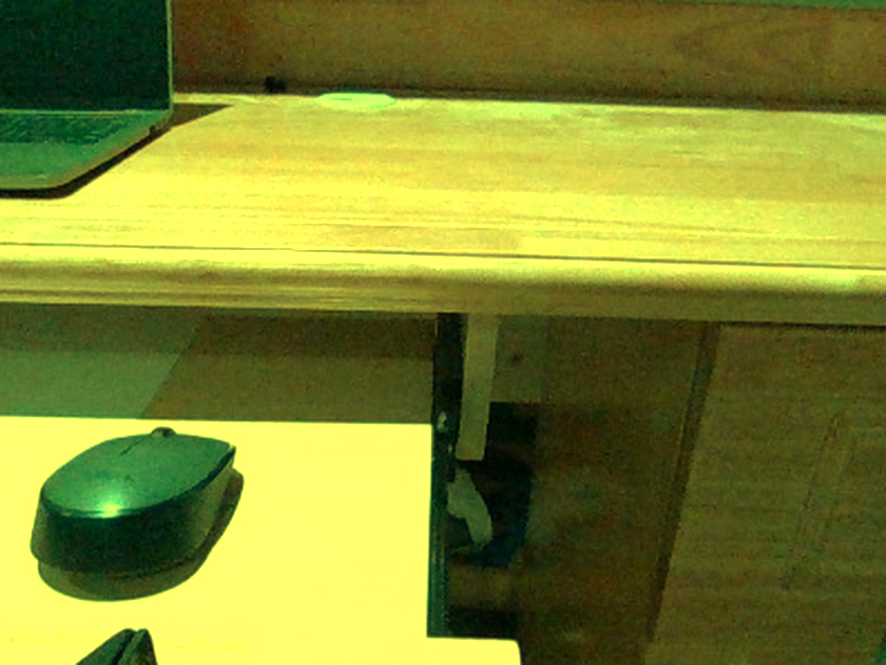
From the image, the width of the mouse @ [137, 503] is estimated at 61 mm.
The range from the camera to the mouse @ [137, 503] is 295 mm.
